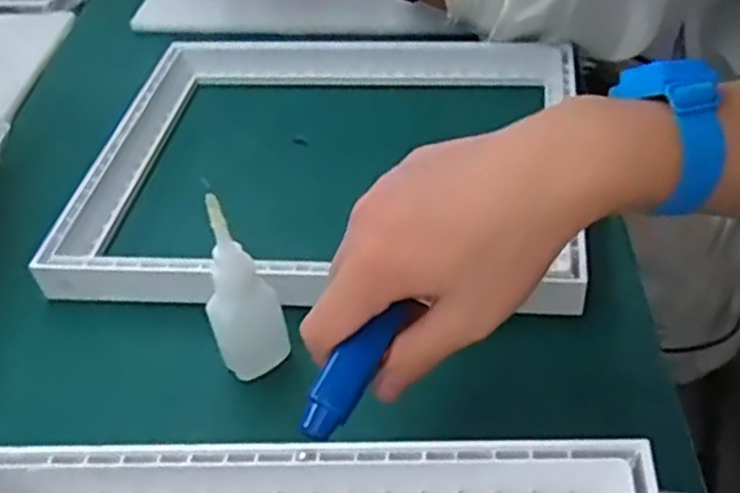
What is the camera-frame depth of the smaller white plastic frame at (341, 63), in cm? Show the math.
Edges: (30, 259), (587, 276)
Real size across the line of sight ≈ 39.7 cm
Size in pixels = √((587 − 30)² + (276 − 259)²) = 557 px
Focal length ≈ 800 px
Depth = focal length × real size / size in pixels = 800 × 39.7 / 557 = 57.0 cm
